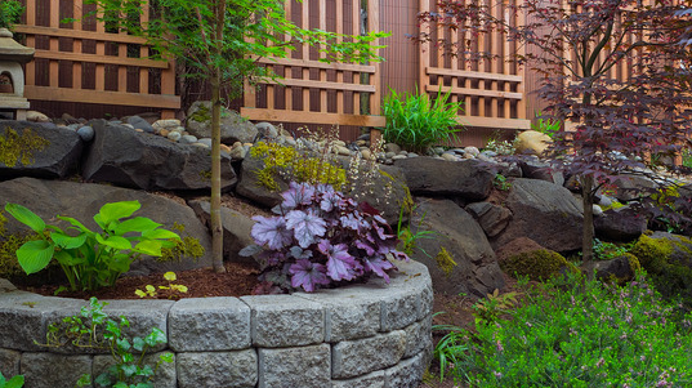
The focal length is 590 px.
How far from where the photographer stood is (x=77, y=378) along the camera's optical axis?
7.35ft

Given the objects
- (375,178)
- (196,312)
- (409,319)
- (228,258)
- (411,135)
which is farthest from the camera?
(411,135)

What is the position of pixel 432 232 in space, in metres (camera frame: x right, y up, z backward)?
(0.59, -0.27, -4.11)

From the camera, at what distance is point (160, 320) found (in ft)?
7.46

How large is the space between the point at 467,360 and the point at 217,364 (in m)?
1.32

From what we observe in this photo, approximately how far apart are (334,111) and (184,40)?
7.01ft

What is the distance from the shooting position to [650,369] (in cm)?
228

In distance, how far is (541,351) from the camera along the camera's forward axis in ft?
8.59

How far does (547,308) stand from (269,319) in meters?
1.64

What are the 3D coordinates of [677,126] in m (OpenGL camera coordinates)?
(1.97, 0.40, -3.69)

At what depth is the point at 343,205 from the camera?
3.10 metres

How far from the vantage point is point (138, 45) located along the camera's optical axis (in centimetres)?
460

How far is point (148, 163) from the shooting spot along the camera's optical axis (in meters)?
3.59

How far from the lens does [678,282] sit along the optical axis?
14.3 ft

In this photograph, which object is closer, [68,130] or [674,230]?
[68,130]

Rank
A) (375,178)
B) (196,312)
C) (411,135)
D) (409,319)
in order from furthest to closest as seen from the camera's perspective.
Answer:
(411,135)
(375,178)
(409,319)
(196,312)

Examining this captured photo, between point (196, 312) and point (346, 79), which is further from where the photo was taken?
point (346, 79)

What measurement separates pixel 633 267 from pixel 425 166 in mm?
1647

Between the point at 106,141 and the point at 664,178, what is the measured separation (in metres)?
3.79

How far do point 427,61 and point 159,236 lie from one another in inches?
149

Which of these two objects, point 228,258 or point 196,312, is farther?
point 228,258

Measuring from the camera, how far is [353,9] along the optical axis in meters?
5.40

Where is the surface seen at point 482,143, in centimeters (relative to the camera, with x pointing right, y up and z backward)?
(136, 50, -604)
